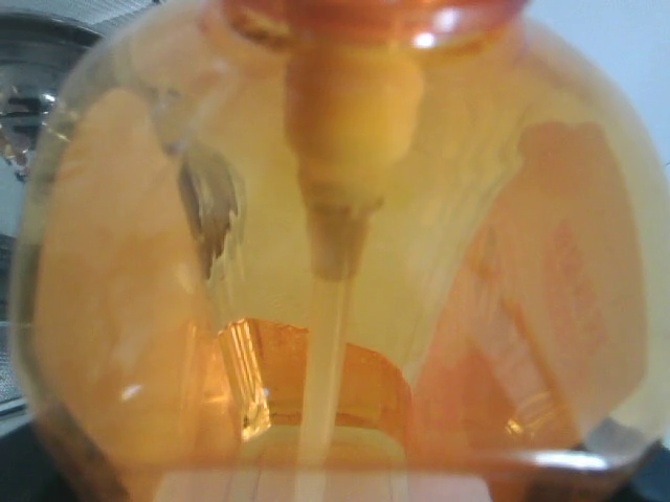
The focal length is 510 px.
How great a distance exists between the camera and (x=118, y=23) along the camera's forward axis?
246 millimetres

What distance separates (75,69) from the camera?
0.24 meters

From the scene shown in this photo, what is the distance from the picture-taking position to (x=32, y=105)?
9.15 inches

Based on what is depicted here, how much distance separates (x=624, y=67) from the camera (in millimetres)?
322

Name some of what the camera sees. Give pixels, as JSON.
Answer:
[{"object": "dip tube", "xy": [326, 346]}]

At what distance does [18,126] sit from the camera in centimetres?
23.0
